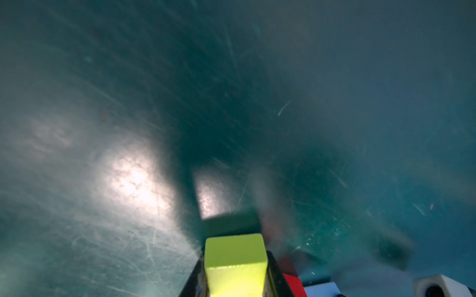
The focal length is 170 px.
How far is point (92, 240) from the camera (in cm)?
7.5
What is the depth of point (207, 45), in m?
0.05
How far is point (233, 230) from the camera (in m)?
0.09
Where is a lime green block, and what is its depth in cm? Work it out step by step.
Position in the image: (235, 255)
Edge pixels: (204, 265), (267, 265)
Size in pixels = 267 - 204 = 63 px
Real size ≈ 3.0 cm
Depth = focal length * real size / size in pixels = 170 * 3.0 / 63 = 8.1 cm
